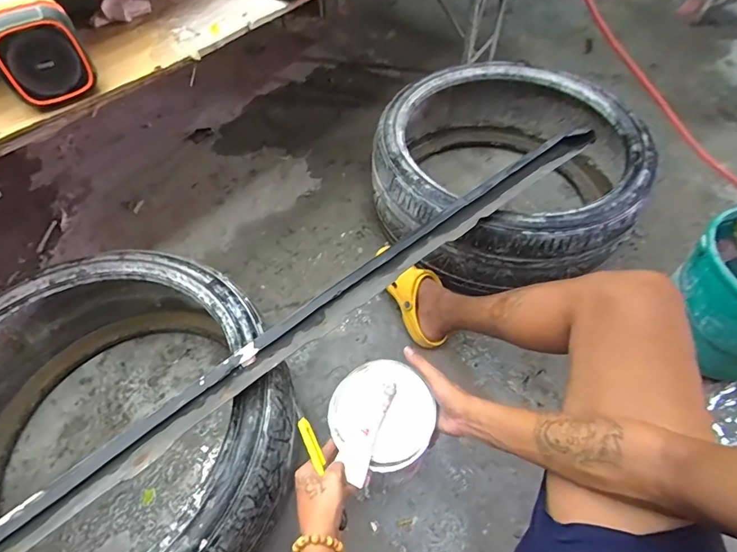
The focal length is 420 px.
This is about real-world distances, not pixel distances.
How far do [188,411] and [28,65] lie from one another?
0.48 metres

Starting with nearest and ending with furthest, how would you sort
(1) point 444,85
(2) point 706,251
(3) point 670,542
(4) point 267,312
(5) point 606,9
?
(3) point 670,542, (2) point 706,251, (4) point 267,312, (1) point 444,85, (5) point 606,9

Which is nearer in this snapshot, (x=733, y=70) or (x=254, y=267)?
(x=254, y=267)

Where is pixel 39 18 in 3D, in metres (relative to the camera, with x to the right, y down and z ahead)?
(-0.376, -0.293, 0.473)

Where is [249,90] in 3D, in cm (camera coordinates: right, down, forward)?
(-46.0, -71.8, 162.6)

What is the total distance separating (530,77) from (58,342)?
1.30 m

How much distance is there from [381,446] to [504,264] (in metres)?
0.46

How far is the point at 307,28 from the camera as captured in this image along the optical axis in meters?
1.72

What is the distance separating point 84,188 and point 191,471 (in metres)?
0.93

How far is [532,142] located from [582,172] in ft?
0.60

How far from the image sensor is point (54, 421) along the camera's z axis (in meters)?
0.84

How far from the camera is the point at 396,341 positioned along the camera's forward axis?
3.104ft

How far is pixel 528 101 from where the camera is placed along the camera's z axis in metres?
1.21

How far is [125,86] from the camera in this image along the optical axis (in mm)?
580

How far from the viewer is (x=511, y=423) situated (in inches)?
21.08

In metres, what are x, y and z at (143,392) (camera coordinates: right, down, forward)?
(-0.478, 0.248, 0.873)

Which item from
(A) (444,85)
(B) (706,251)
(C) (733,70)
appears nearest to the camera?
(B) (706,251)

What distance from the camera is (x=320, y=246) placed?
1100 mm

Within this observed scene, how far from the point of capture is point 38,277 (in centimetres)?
73.8

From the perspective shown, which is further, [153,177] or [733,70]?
[733,70]

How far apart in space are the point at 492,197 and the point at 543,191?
0.51 meters

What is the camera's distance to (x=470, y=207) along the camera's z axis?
2.703 ft

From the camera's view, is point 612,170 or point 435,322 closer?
point 435,322
